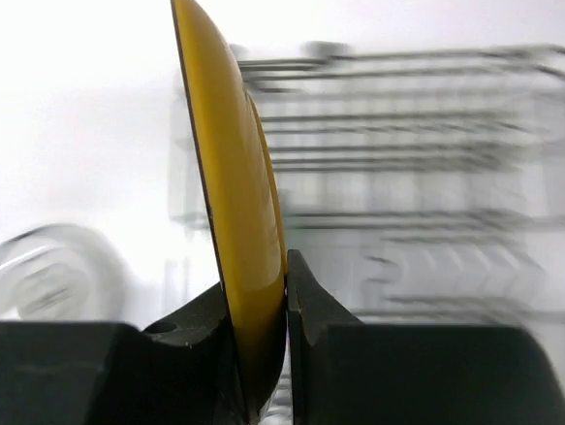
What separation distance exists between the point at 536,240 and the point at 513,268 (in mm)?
44

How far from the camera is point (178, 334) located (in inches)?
2.70

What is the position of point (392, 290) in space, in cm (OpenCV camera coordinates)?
(12.8, 9.0, 43.8)

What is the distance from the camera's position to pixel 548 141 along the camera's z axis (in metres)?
0.45

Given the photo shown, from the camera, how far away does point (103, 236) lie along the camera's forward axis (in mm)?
475

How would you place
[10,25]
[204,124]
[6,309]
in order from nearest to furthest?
[204,124]
[6,309]
[10,25]

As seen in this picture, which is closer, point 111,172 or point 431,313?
point 431,313

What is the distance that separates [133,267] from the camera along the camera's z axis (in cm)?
46.6

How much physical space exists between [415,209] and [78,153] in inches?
16.99

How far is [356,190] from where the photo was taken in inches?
18.09

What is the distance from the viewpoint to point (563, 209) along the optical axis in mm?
436

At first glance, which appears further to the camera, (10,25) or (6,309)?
(10,25)

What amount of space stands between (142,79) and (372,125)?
30.8 cm

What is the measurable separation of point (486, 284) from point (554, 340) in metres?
0.09

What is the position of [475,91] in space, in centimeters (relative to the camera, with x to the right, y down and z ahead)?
(24.1, -15.0, 46.5)

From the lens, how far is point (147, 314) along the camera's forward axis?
455 mm

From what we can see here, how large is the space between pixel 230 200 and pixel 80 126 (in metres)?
0.50

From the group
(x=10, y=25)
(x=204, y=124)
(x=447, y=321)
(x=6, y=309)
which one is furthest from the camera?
(x=10, y=25)

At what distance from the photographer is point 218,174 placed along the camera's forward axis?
0.283ft

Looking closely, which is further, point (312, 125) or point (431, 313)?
point (312, 125)

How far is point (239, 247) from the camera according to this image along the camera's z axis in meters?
0.09

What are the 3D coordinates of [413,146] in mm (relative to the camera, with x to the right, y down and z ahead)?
(160, -81, 460)

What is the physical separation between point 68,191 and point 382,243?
1.310ft
